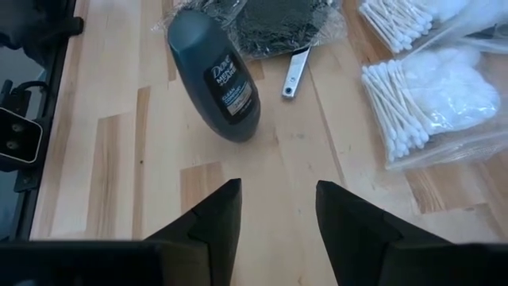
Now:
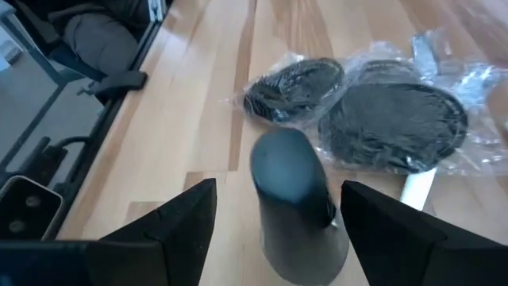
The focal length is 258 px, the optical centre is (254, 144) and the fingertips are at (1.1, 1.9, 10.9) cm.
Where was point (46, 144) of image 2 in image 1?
[10, 86]
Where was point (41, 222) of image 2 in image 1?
[28, 143]
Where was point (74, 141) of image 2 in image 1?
[33, 85]
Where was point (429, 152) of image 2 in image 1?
[301, 33]
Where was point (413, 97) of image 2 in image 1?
out of view
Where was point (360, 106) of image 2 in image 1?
[257, 10]
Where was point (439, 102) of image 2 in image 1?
out of view
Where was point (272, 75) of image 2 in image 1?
out of view
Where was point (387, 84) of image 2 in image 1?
out of view
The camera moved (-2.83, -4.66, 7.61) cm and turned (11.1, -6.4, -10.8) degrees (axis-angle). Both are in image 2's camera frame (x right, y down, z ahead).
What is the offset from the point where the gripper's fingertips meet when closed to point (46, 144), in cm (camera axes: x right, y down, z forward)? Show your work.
Match in image 1: (10, 86)
Lens distortion: small
Corrected for the turn = (10, 86) rotated by (-11.1, 6.4, 10.8) degrees = (75, 103)
Parallax in y = 103 - 144 = -41 px
Pixels from centre = 103 - 144 = -41 px
Depth = (focal length * move down - pixels from centre * move ahead) / parallax = (258 * (-4.66) - (-41) * 7.61) / (-41) = (-1202.28 - (-312.01)) / (-41) = -890.27 / (-41) = 21.7 cm
Right of the camera ≈ -17.8 cm
Down from the camera ≈ 0.0 cm
Offset = (right, down, depth) - fingertips = (-17.8, 0.0, 21.7) - (1.1, 1.9, 10.9) = (-18.9, -1.9, 10.8) cm
Between the fingers? no
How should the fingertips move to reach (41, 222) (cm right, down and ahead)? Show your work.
Match in image 1: (28, 143)
Lens distortion: small
Corrected for the turn = (28, 143) rotated by (-11.1, 6.4, 10.8) degrees = (73, 155)
Parallax in y = 155 - 222 = -67 px
Pixels from centre = 155 - 144 = 11 px
Depth = (focal length * move down - pixels from centre * move ahead) / parallax = (258 * (-4.66) - 11 * 7.61) / (-67) = (-1202.28 - 83.71) / (-67) = -1285.99 / (-67) = 19.2 cm
Right of the camera ≈ -16.1 cm
Down from the camera ≈ 5.8 cm
Offset = (right, down, depth) - fingertips = (-16.1, 5.8, 19.2) - (1.1, 1.9, 10.9) = (-17.2, 3.9, 8.3) cm
Between the fingers? no
